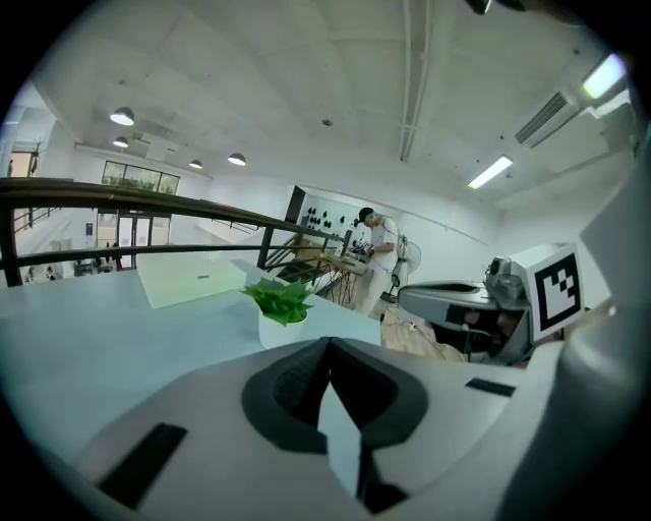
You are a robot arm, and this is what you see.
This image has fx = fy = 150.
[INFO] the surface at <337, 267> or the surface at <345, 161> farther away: the surface at <345, 161>
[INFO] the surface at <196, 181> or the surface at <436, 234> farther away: the surface at <196, 181>
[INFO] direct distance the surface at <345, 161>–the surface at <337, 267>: 3.23 m
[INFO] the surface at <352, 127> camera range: 2.77 m
